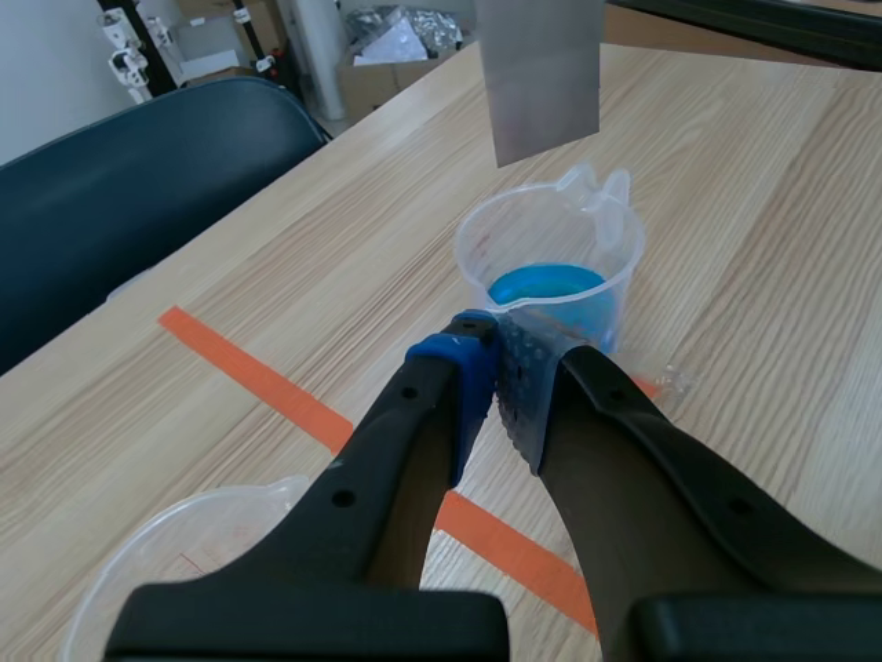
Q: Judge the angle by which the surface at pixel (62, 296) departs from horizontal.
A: 80 degrees
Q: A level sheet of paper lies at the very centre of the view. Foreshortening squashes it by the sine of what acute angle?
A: 46 degrees
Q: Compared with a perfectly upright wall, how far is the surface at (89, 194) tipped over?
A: 28 degrees
